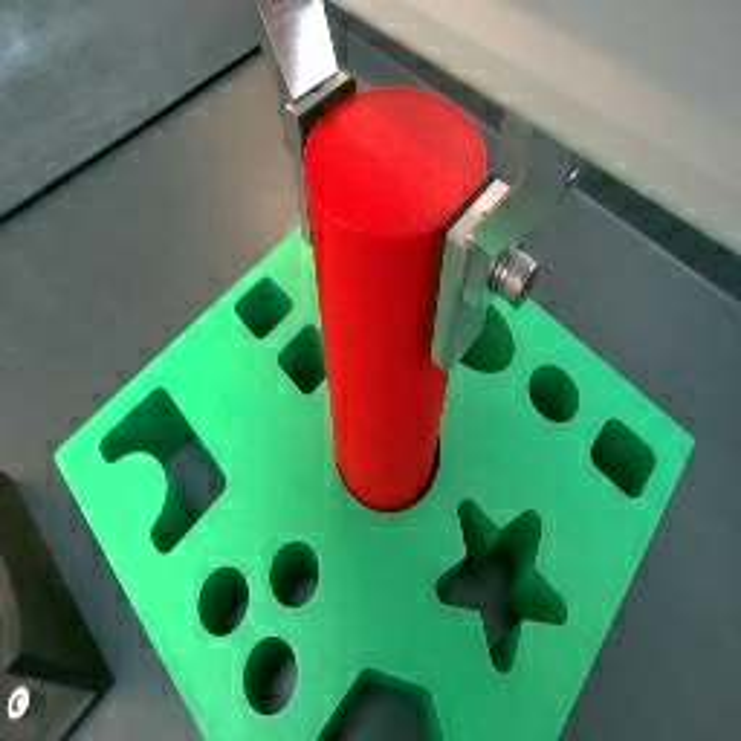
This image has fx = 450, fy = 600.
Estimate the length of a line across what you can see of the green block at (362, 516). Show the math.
Physical size ~ 24.9 cm
Edges: (112, 399), (605, 630)
Apparent size = sqrt((605 - 112)**2 + (630 - 399)**2) = 544 px
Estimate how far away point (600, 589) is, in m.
0.20
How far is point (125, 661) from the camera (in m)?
0.23
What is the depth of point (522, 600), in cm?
22.0
